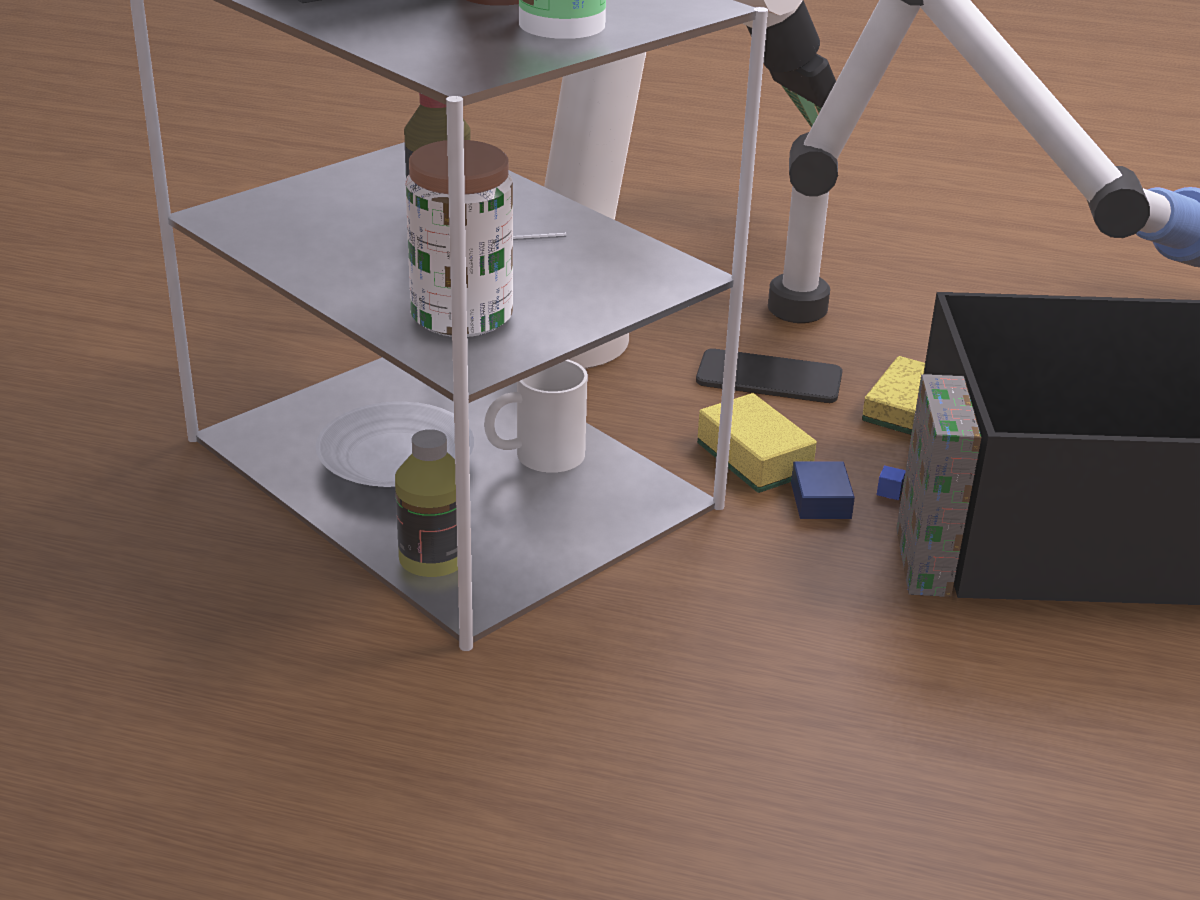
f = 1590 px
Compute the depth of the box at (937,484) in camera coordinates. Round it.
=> 1.3m
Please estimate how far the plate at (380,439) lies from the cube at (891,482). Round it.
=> 0.5m
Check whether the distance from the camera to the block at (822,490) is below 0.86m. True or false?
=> false
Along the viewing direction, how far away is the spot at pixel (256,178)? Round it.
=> 2.1m
